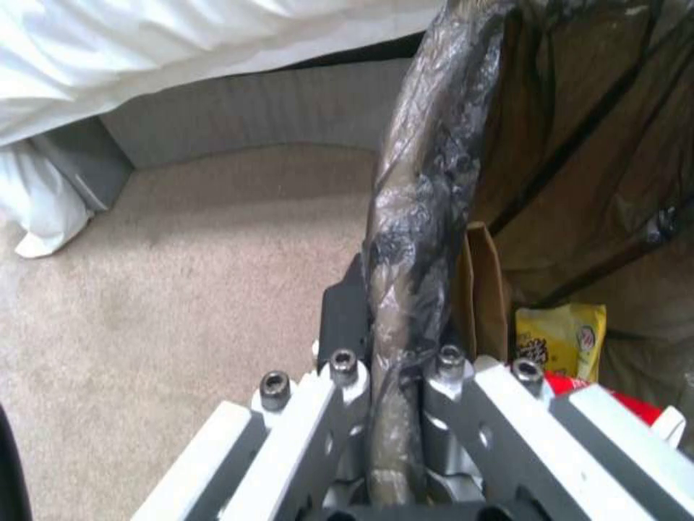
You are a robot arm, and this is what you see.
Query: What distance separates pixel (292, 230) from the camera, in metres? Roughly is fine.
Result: 0.68 metres
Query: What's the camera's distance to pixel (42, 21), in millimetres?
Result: 447 millimetres
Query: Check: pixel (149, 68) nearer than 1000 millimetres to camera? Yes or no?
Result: yes
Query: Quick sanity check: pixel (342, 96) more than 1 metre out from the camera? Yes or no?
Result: no
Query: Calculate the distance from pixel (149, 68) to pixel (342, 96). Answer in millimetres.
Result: 319 millimetres
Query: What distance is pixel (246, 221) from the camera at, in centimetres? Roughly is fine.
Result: 70 centimetres
